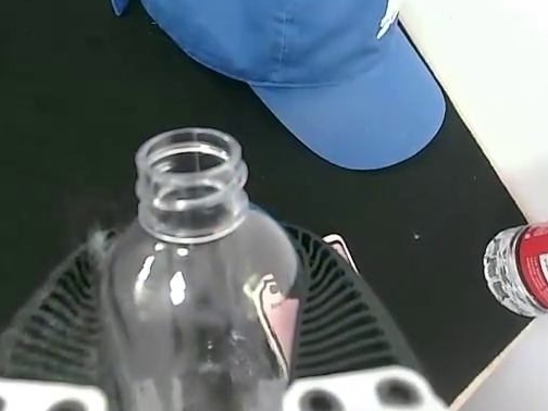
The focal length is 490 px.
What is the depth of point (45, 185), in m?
0.272
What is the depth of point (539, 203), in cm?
37.9
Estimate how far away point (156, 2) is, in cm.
30.2
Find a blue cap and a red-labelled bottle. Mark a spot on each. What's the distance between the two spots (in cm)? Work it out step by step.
Blue cap: pixel (286, 15), depth ≈ 27.6 cm
Red-labelled bottle: pixel (542, 266), depth ≈ 30.3 cm
Gap in the image plane ≈ 21.6 cm
Depth gap = 30.3 - 27.6 = 2.7 cm
Distance = √(gap in the image plane² + depth gap²) = √(21.6² + 2.7²) = 21.8 cm
